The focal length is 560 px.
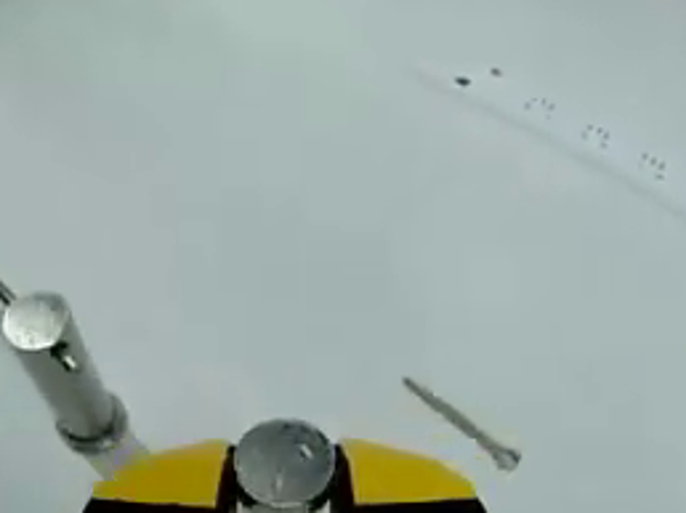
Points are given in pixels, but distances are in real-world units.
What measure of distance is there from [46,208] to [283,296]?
0.124m

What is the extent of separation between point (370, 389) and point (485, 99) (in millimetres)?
223

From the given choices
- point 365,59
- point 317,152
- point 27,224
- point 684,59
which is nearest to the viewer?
point 27,224

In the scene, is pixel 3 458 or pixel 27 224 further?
pixel 27 224

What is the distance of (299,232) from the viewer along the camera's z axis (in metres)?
0.253

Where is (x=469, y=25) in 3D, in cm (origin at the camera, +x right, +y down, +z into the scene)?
(10.9, -18.5, 42.7)

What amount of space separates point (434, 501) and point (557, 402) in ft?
0.458

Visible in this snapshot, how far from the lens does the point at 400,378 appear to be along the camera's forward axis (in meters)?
0.209

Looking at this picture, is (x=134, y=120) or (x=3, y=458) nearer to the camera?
(x=3, y=458)

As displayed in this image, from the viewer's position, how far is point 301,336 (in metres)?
0.217

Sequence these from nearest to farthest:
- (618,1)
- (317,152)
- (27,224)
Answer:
(27,224) < (317,152) < (618,1)

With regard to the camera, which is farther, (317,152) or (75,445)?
(317,152)

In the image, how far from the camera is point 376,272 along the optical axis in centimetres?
24.2

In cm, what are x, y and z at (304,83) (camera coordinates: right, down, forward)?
(-2.2, -10.7, 33.8)

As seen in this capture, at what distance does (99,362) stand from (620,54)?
0.469m

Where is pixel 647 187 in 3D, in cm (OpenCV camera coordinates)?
(18.8, -3.6, 30.8)

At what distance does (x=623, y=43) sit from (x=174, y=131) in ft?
1.355

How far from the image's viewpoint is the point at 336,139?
30.2 centimetres

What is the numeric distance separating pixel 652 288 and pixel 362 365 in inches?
6.13

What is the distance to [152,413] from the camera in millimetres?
186

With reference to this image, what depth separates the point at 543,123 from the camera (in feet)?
1.110

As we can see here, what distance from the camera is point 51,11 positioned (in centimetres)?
38.6

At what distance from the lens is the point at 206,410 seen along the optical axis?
19.0 centimetres
